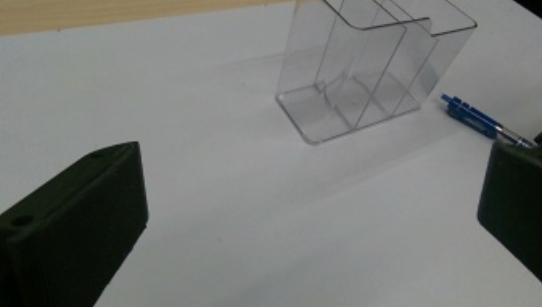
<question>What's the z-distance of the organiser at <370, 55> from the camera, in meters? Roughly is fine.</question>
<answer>0.21 m.</answer>
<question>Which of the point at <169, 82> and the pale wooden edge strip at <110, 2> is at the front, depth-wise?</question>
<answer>The point at <169, 82>.</answer>
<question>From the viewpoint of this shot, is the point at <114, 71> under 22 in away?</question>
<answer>Yes.</answer>
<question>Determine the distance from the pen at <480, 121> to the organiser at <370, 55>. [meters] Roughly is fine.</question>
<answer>0.16 m.</answer>
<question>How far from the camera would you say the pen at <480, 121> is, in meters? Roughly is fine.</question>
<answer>0.30 m.</answer>
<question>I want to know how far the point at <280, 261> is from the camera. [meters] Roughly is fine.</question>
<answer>0.21 m.</answer>
